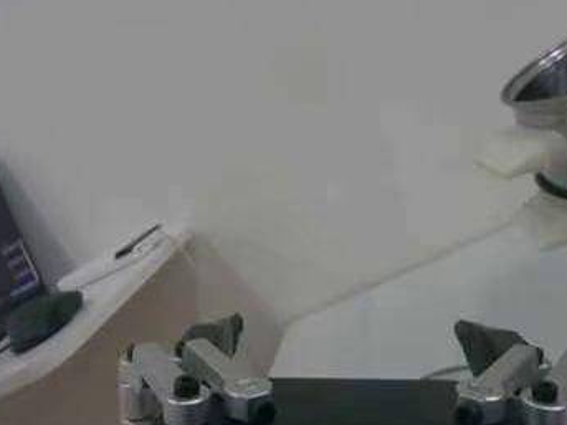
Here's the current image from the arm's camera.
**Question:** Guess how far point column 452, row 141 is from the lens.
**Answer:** Approx. 70.9 cm

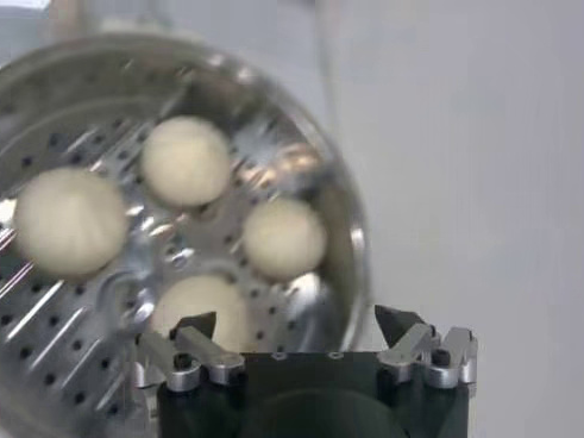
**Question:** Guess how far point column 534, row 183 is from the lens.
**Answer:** Approx. 41.0 cm

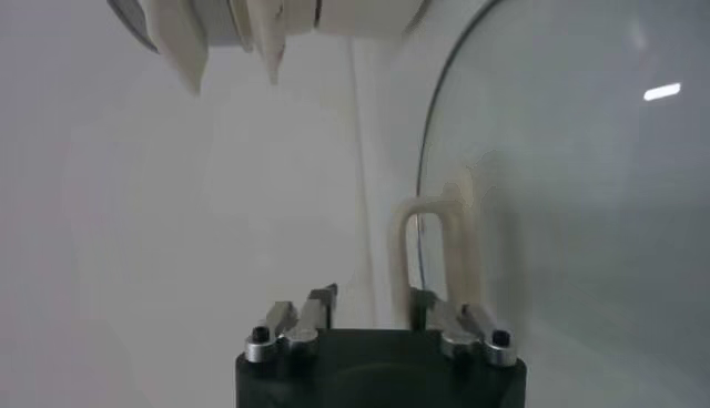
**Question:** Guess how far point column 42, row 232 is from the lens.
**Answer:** Approx. 54.8 cm

